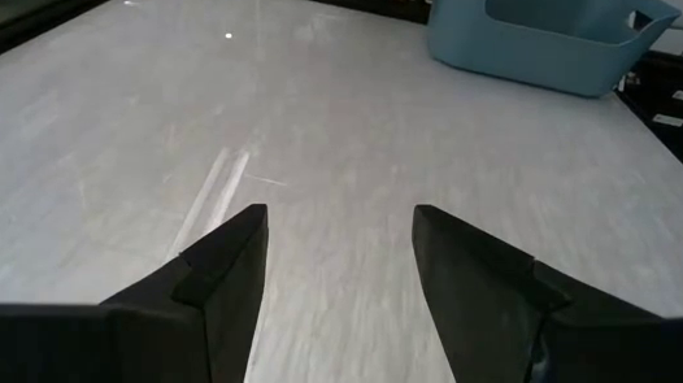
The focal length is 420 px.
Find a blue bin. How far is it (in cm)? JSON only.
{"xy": [518, 26], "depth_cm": 51.1}
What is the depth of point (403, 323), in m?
0.24
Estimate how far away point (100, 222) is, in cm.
27.4
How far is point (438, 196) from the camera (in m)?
0.34
